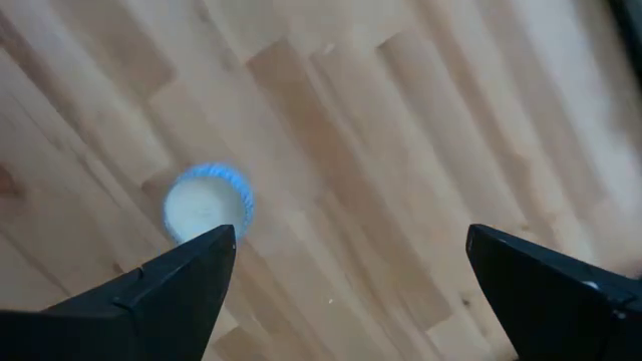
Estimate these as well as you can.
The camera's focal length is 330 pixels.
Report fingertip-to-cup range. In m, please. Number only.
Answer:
0.159
